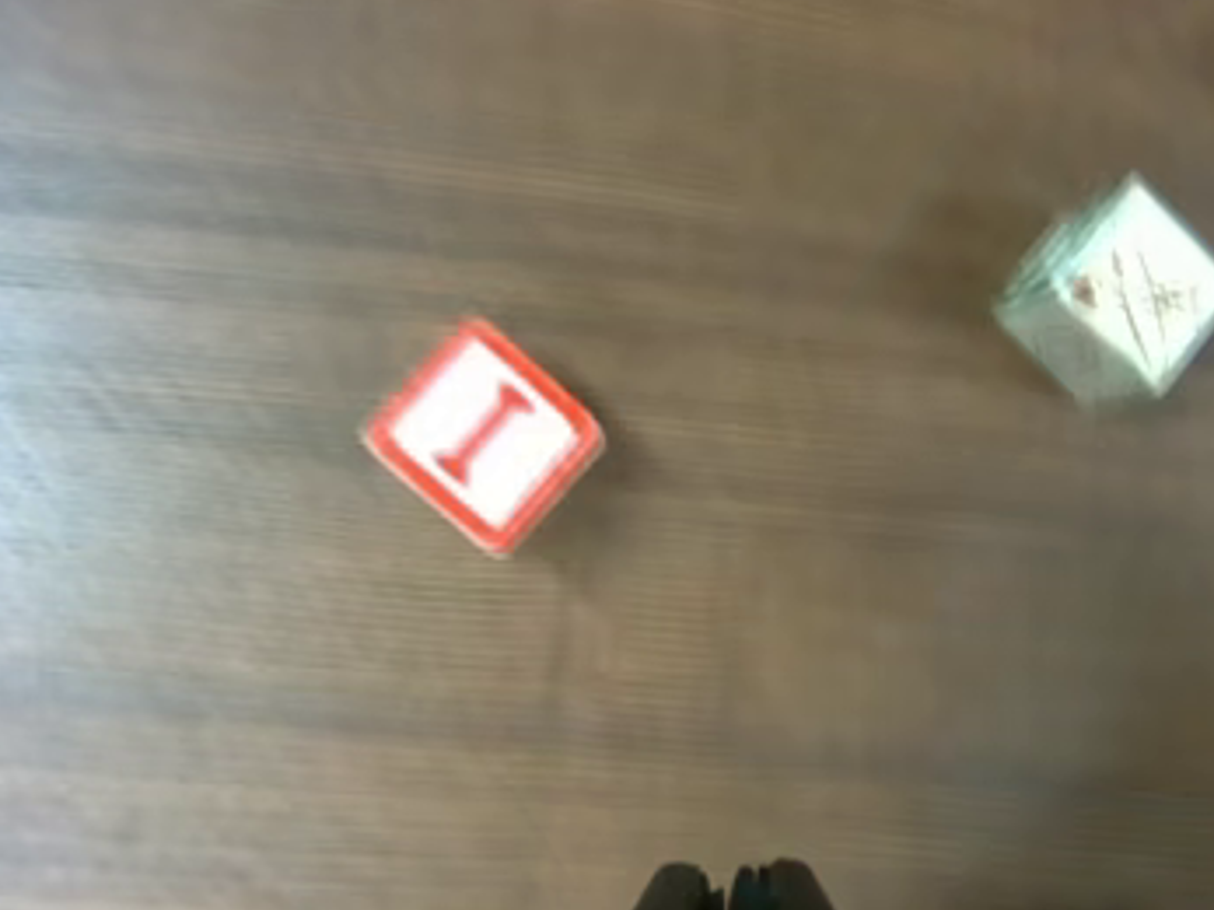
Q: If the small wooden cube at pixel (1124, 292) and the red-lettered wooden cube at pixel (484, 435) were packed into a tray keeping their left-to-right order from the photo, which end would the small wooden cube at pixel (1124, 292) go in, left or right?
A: right
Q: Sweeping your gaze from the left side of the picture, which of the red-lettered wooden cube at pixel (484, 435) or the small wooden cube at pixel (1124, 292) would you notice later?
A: the small wooden cube
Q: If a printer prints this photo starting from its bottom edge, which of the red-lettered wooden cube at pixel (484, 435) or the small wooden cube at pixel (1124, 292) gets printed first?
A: the red-lettered wooden cube
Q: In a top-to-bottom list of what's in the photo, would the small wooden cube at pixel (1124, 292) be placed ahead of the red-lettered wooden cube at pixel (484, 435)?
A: yes
